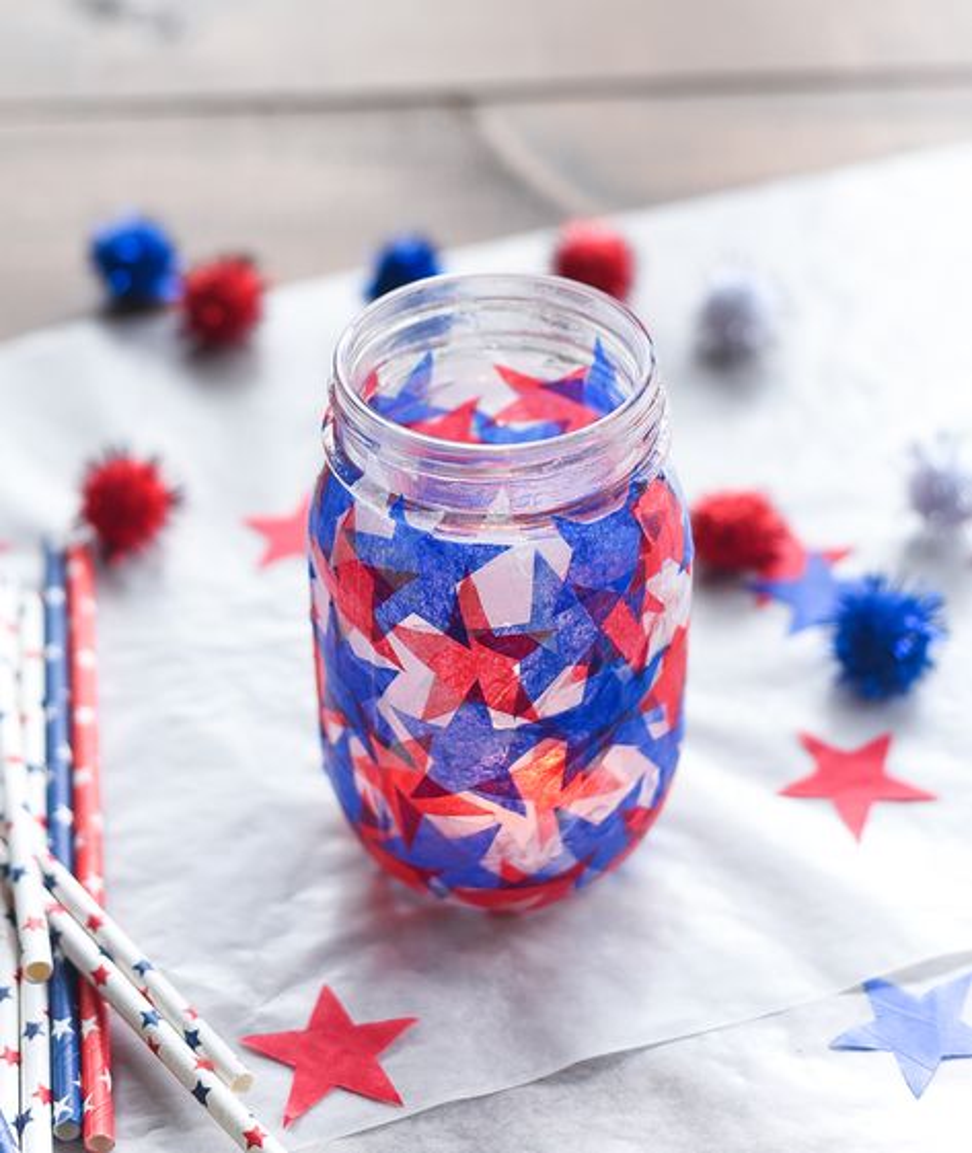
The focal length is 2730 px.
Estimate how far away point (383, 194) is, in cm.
77.1
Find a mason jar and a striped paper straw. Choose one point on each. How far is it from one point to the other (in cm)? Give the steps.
Mason jar: pixel (500, 584), depth ~ 50.3 cm
Striped paper straw: pixel (60, 841), depth ~ 56.4 cm
Difference in the image plane ~ 10.5 cm
Depth difference = 56.4 - 50.3 = 6.1 cm
Distance = sqrt(difference in the image plane**2 + depth difference**2) = sqrt(10.5**2 + 6.1**2) = 12.1 cm
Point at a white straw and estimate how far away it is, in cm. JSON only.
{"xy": [144, 973], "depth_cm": 52.9}
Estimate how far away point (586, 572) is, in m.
0.51
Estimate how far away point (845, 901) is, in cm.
56.1
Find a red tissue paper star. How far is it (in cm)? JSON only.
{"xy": [333, 1055], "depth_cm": 53.5}
